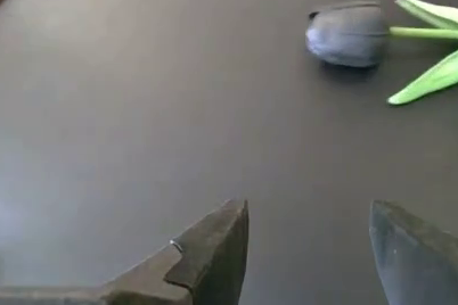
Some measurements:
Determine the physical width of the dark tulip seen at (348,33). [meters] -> roughly 0.042 m
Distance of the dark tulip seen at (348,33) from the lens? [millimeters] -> roughly 188 mm
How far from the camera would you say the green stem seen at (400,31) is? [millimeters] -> roughly 202 mm
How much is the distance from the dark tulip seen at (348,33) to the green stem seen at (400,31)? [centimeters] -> roughly 3.5 cm
